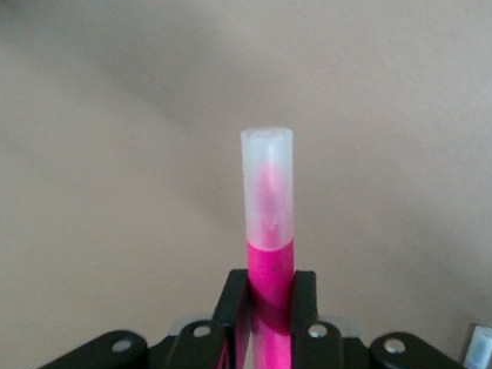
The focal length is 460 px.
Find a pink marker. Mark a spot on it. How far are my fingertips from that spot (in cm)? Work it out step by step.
Where the fingertips would meet: pixel (271, 317), depth ≈ 16.4 cm
Pink marker: pixel (267, 146), depth ≈ 13.2 cm
Ahead = object depth - fingertip depth = 13.2 - 16.4 = -3.2 cm
Right of the fingertips ≈ 0.1 cm
Down from the fingertips ≈ -6.2 cm
Distance = √(ahead² + right² + down²) = √((-3.2)² + 0.1² + (-6.2)²) = 7.0 cm
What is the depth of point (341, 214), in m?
0.317
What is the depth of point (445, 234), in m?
0.313
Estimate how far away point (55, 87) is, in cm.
31.3
